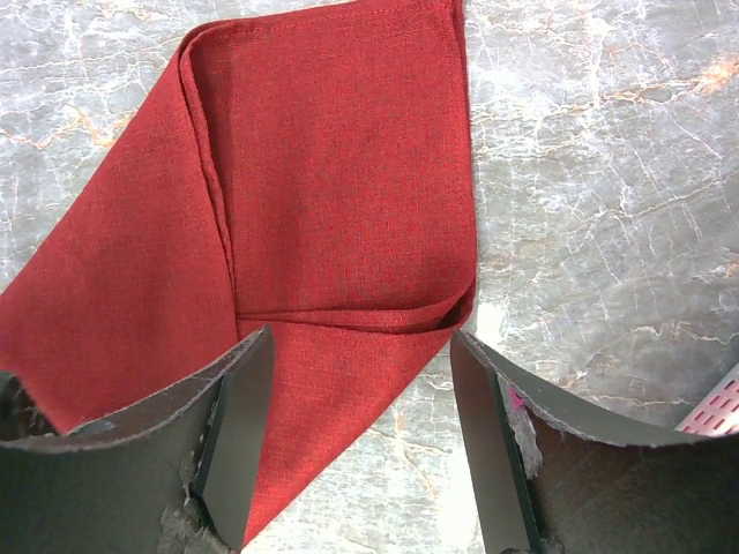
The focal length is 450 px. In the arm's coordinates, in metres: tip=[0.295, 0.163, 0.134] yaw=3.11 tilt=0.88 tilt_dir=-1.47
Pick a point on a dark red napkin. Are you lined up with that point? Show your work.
Dark red napkin: pixel (283, 187)
Spot straight below the gripper: (392, 317)
Error right in the picture ≈ -0.067 m
Error up in the picture ≈ 0.076 m
Picture right, in the arm's axes = (cos(yaw), sin(yaw)) = (cos(3.11), sin(3.11)) = (-1.000, 0.032)
Picture up, in the arm's axes = (-sin(yaw), cos(yaw)) = (-0.032, -1.000)
Move = error right × picture right + error up × picture up = -0.067 × (-1.000, 0.032) + 0.076 × (-0.032, -1.000) = (0.065, -0.078) m
New position = tip + move = (0.295, 0.163) + (0.065, -0.078) = (0.360, 0.085) m
Distance to move = √(0.065² + (-0.078)²) = 0.102 m
Lined up (within 0.02 m)? 0.102 ≥ 0.02, so no
